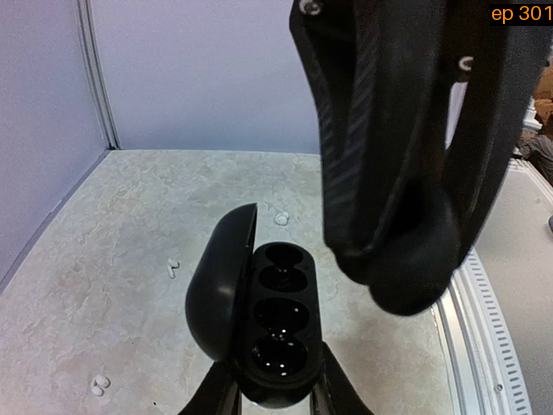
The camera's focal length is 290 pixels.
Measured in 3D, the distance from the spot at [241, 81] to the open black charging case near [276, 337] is 66.5 centimetres.
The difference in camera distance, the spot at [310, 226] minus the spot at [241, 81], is -15.4 centimetres.
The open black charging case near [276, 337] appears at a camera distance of 7.2 centimetres.
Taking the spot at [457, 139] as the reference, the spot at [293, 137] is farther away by 68.8 centimetres.
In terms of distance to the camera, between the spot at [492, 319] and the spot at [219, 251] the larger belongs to the spot at [492, 319].
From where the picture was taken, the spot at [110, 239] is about 46.4 centimetres away.
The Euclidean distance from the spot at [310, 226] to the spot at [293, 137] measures 31.4 centimetres.
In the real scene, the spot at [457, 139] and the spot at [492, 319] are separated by 45.4 centimetres, point to point.
